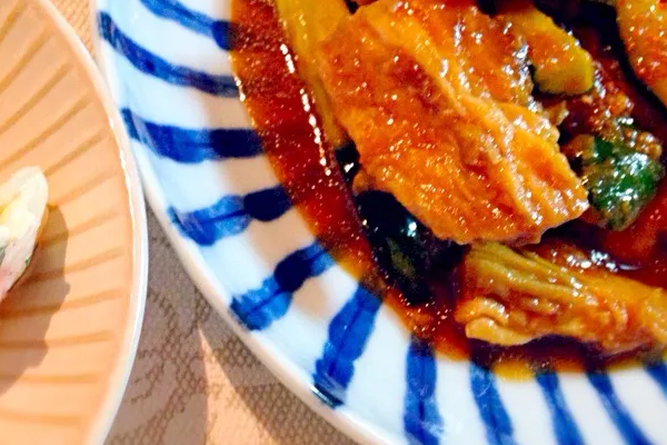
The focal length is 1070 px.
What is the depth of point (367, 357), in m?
0.182
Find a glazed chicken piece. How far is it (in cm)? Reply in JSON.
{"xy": [449, 118], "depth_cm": 19.5}
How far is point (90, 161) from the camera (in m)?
0.158
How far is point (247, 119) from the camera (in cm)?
20.4
